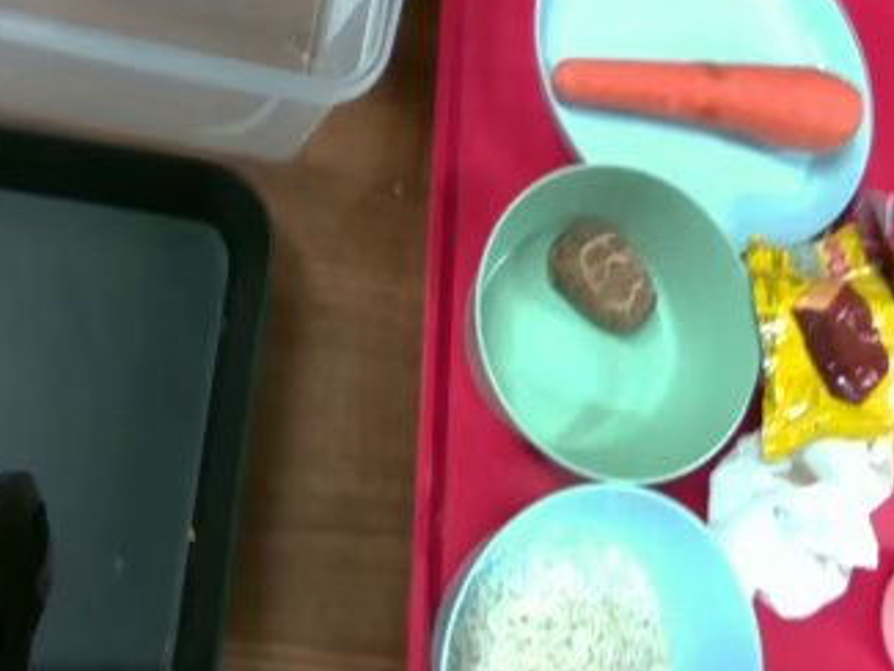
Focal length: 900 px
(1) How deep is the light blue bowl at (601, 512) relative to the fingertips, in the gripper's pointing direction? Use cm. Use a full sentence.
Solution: The along-axis distance from the fingertips to the light blue bowl at (601, 512) works out to 17.0 centimetres.
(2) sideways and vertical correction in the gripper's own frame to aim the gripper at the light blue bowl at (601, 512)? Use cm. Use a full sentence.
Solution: The sideways and vertical offset from the gripper's axis to the light blue bowl at (601, 512) is 4.1 centimetres to the right and 17.1 centimetres down.
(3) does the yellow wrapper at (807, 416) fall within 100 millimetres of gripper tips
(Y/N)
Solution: N
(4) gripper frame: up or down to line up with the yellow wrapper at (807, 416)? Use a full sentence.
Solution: In gripper coordinates, pointing straight at the yellow wrapper at (807, 416) requires the gripper to move down.
